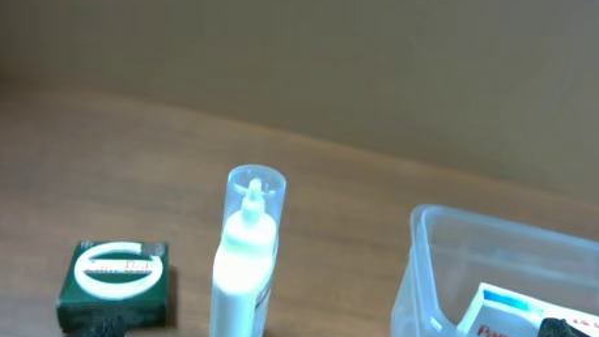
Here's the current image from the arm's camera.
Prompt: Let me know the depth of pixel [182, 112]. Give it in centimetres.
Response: 61.6 cm.

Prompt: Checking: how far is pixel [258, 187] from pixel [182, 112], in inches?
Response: 17.4 in.

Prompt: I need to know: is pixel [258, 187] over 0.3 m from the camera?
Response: No.

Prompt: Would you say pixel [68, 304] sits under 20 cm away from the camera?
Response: No.

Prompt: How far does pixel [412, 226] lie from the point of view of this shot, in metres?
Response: 0.279 m.

